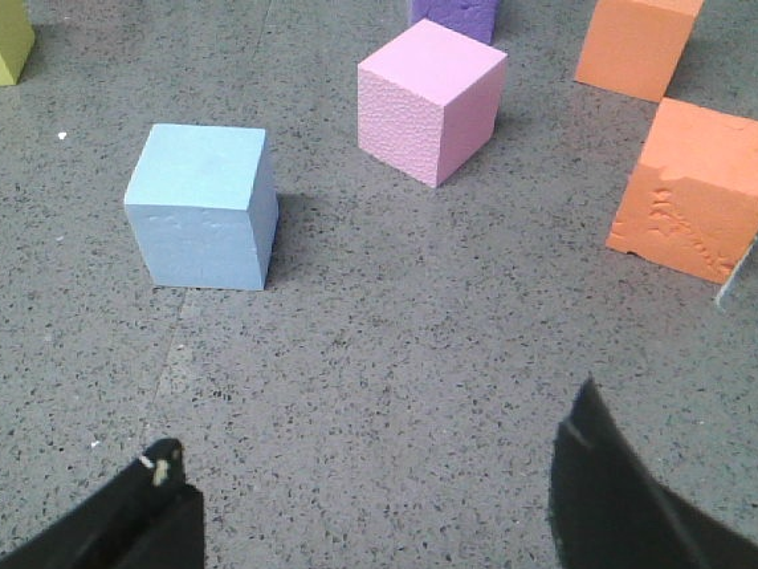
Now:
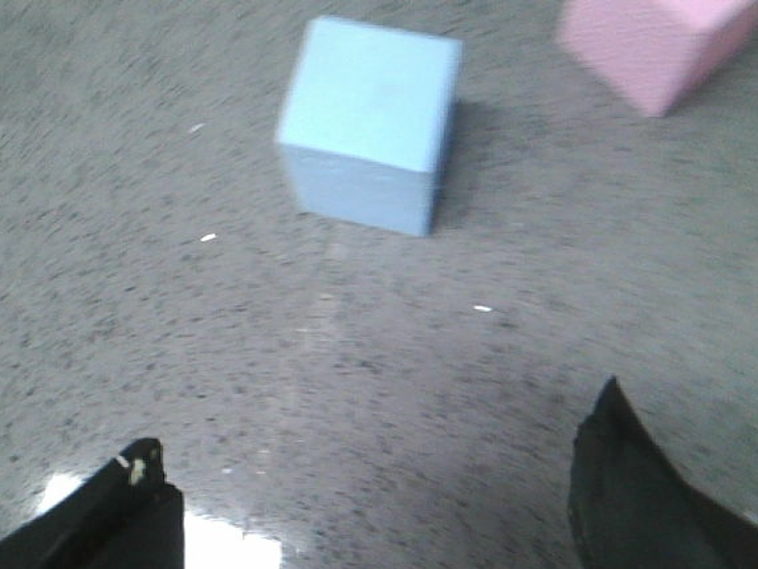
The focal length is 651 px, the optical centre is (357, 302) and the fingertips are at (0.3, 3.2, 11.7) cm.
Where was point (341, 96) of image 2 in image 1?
[176, 168]
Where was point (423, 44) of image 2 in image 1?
[242, 132]
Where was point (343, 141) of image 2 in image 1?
[180, 197]
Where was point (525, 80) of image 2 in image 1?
[337, 175]
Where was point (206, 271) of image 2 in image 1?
[67, 344]
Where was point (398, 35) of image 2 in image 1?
[222, 128]
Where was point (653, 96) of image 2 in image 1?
[430, 170]
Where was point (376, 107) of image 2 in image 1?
[206, 173]
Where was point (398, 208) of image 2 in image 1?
[236, 259]
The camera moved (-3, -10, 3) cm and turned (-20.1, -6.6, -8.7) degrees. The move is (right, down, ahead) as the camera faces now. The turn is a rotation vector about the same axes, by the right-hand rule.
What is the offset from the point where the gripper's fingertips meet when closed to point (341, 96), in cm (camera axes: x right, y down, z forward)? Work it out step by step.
In image 1: (176, 168)
Lens distortion: small
Without the rotation = (176, 168) rotated by (20.1, 6.6, 8.7) degrees = (277, -118)
Shift in y = -118 - 96 = -214 px
Pixels from centre = -118 - 302 = -420 px
Depth = (focal length · move down - pixels from centre · move ahead) / shift = (651 · (-10) - (-420) · 3) / (-214) = (-6510 - (-1260)) / (-214) = -5250 / (-214) = 24.5 cm
Right of the camera = (x - centre x) · depth / focal length = (341 - 357) · 24.5 / 651 = -0.6 cm
Down from the camera = (y - centre y) · depth / focal length = (96 - 302) · 24.5 / 651 = -7.8 cm
From the fingertips = (right, down, depth) - fingertips = (-0.6, -7.8, 24.5) - (0.3, 3.2, 11.7) = (-0.9, -11.0, 12.8) cm
Is that point where the fingertips would close? no
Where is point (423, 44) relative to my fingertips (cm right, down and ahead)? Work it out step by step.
In image 1: (242, 132)
Lens distortion: small
Without the rotation = (242, 132) rotated by (20.1, 6.6, 8.7) degrees = (356, -158)
Shift in y = -158 - 44 = -202 px
Pixels from centre = -158 - 302 = -460 px
Depth = (focal length · move down - pixels from centre · move ahead) / shift = (651 · (-10) - (-460) · 3) / (-202) = (-6510 - (-1380)) / (-202) = -5130 / (-202) = 25.4 cm
Right of the camera = (x - centre x) · depth / focal length = (423 - 357) · 25.4 / 651 = 2.6 cm
Down from the camera = (y - centre y) · depth / focal length = (44 - 302) · 25.4 / 651 = -10.1 cm
From the fingertips = (right, down, depth) - fingertips = (2.6, -10.1, 25.4) - (0.3, 3.2, 11.7) = (2.3, -13.3, 13.7) cm
Is that point where the fingertips would close? no
